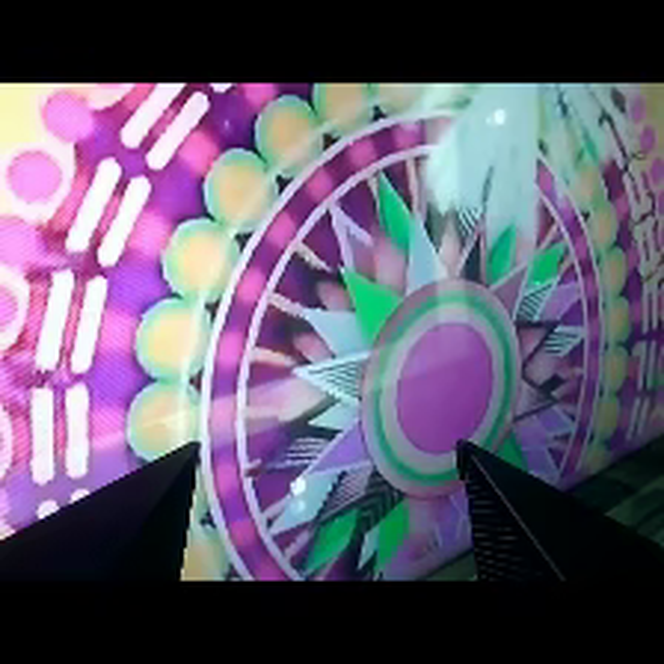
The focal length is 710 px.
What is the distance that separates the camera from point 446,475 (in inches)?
16.02

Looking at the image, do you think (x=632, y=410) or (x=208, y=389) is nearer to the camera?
(x=208, y=389)

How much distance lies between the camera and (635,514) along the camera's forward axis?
1.717ft

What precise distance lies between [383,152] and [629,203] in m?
0.207

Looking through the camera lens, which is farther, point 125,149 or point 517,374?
point 517,374

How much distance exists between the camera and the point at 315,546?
36.1cm

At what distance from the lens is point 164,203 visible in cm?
28.4

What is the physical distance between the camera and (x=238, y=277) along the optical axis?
1.012 feet

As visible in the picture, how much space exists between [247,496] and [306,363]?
0.224 ft

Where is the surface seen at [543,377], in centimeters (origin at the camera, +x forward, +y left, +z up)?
(44.2, -14.5, -2.1)

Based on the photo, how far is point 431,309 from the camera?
37.9 centimetres

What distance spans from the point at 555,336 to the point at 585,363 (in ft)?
0.124

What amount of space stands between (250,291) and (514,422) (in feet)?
0.671

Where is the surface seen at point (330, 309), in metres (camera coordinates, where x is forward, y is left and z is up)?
(0.340, -0.010, 0.016)

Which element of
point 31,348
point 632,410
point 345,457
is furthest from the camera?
point 632,410

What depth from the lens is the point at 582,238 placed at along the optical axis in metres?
0.437

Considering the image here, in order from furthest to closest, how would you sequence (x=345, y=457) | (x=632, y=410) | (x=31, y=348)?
1. (x=632, y=410)
2. (x=345, y=457)
3. (x=31, y=348)

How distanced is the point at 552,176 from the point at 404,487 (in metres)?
0.199

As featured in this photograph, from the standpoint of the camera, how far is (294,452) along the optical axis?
0.344 metres

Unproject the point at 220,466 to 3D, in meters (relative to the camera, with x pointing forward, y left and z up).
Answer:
(0.322, 0.040, -0.056)

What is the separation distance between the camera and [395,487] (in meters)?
0.386

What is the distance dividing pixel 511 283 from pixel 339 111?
0.496ft
